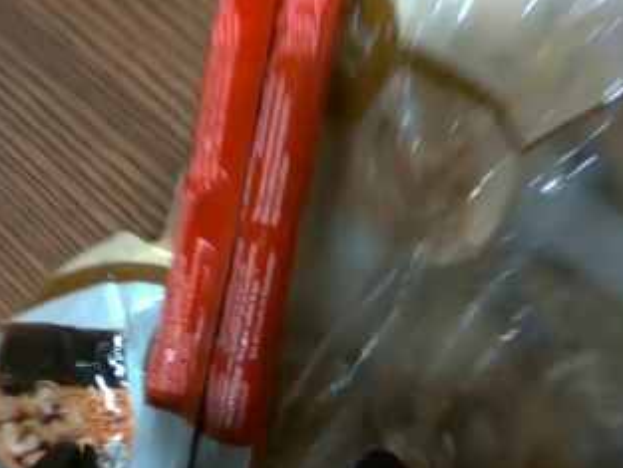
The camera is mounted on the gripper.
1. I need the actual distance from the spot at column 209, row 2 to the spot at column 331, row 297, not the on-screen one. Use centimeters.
7.2
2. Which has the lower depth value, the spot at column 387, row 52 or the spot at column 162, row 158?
spot at column 387, row 52
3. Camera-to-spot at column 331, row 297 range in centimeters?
11.5
